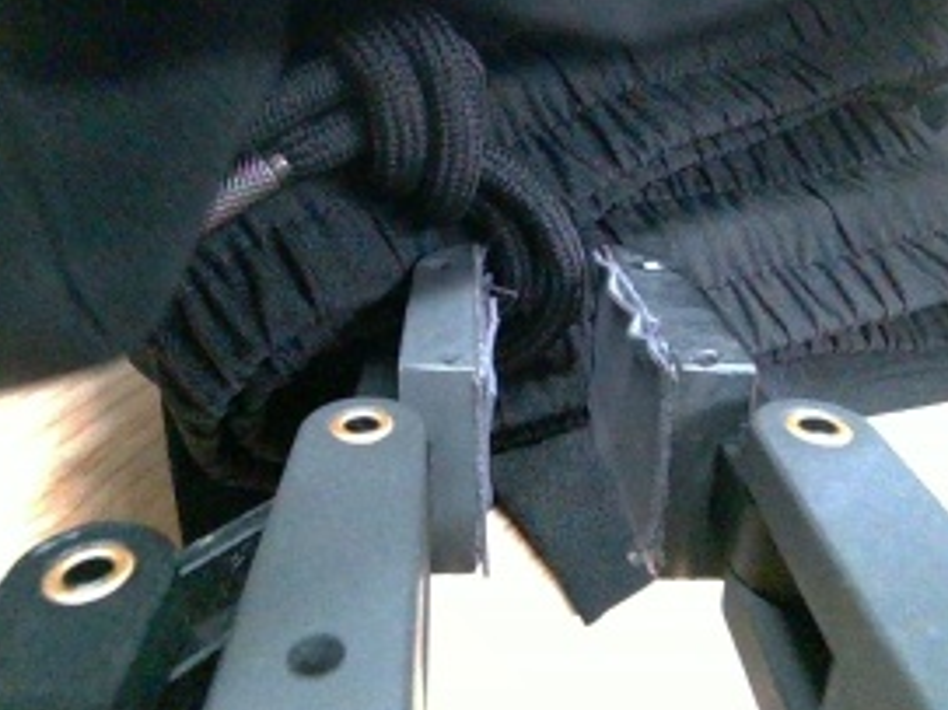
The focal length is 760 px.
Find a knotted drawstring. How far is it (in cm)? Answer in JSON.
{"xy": [379, 103], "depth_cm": 10.9}
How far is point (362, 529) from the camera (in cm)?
6.1
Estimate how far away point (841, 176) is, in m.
0.146
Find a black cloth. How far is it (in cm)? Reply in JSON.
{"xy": [760, 152], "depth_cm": 13.8}
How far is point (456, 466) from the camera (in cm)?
8.0
